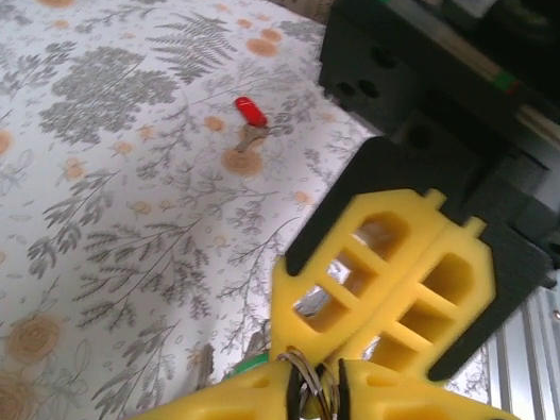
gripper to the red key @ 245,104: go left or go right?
left
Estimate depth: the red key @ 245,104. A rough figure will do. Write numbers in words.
forty-four centimetres
